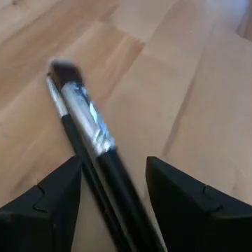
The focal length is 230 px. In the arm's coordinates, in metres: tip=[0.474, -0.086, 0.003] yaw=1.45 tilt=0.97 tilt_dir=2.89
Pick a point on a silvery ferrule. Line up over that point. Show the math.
Silvery ferrule: pixel (92, 129)
Where the gripper would land: (114, 169)
Offset right in the image ≈ -0.012 m
Offset up in the image ≈ 0.021 m
Image right, in the arm's axes = (cos(yaw), sin(yaw)) = (cos(1.45), sin(1.45)) = (0.121, 0.993)
Image up, in the arm's axes = (-sin(yaw), cos(yaw)) = (-0.993, 0.121)
Move = offset right * image right + offset up * image up = -0.012 * (0.121, 0.993) + 0.021 * (-0.993, 0.121) = (-0.022, -0.009) m
Target = tip + move = (0.474, -0.086) + (-0.022, -0.009) = (0.452, -0.095) m
Distance to move = sqrt((-0.022)^2 + (-0.009)^2) = 0.024 m
Already lined up (within 0.02 m)? 0.024 >= 0.02, so no
